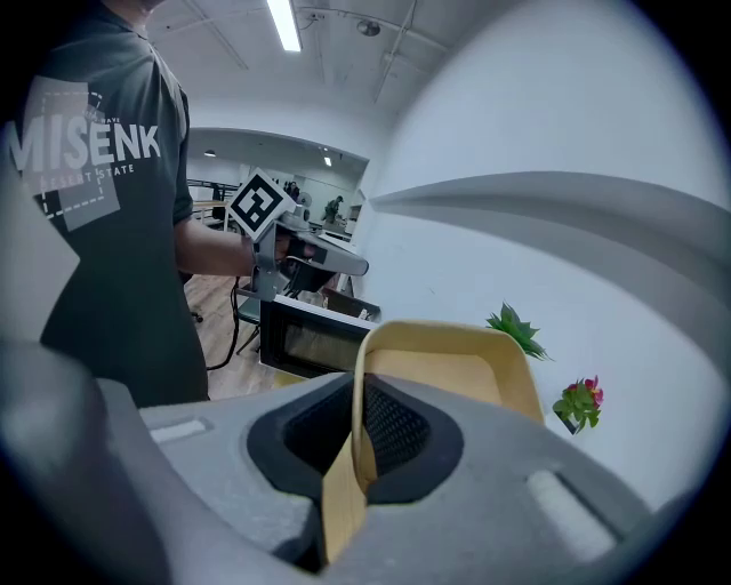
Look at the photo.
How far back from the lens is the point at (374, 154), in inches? 94.5 inches
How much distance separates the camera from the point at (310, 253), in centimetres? 19.0 centimetres
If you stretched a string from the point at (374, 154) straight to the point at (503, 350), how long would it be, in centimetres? 322.3 centimetres
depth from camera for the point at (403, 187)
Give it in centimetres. 116.6 centimetres
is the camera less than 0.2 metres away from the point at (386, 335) Yes
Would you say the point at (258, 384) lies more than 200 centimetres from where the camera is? No
